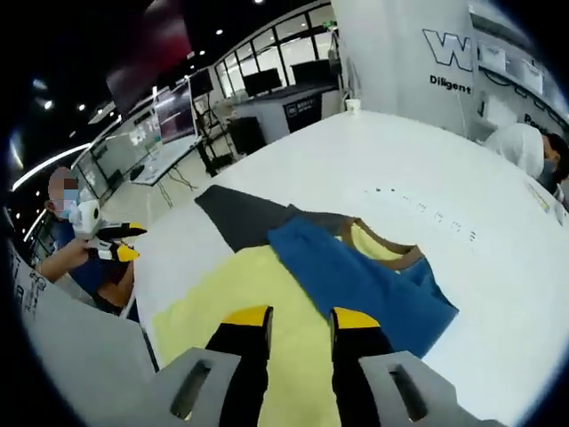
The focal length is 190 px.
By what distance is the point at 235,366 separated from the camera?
5.0 cm
